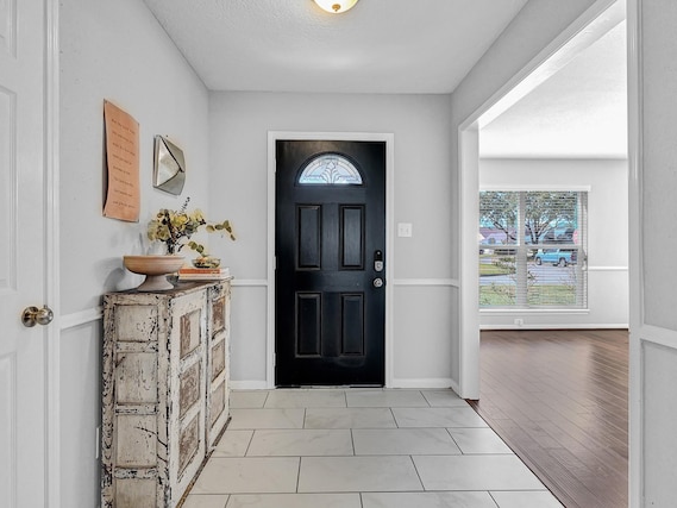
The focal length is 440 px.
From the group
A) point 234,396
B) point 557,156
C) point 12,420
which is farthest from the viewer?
point 557,156

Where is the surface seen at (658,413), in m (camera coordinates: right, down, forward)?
(1.02, 0.51, 1.40)

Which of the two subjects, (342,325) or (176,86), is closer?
(176,86)

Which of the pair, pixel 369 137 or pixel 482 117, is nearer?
pixel 482 117

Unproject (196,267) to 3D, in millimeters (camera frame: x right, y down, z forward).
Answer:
(-909, 84, 2818)

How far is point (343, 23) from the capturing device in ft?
8.41

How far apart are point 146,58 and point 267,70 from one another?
1043 mm

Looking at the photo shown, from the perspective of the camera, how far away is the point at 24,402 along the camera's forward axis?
1.35 metres

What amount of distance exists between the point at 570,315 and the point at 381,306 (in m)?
3.96

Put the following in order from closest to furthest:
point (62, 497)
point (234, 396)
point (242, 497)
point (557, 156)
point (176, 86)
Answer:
point (62, 497) → point (242, 497) → point (176, 86) → point (234, 396) → point (557, 156)

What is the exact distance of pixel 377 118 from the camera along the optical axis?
3.68 meters

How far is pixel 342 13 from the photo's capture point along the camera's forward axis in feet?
8.05

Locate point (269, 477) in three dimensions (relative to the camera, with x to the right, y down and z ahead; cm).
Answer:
(-35, 113, 222)

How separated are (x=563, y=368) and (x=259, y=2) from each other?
409 centimetres

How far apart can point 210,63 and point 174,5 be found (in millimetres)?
749

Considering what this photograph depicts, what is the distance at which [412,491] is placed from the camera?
2.09 m

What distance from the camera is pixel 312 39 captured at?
276 cm

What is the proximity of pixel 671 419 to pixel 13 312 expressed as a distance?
2.01 m

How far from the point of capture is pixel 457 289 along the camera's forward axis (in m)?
3.51

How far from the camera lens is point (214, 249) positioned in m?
3.62

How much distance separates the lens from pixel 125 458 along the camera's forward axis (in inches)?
71.7

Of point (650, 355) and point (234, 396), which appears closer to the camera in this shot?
point (650, 355)

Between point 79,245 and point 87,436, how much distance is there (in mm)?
765
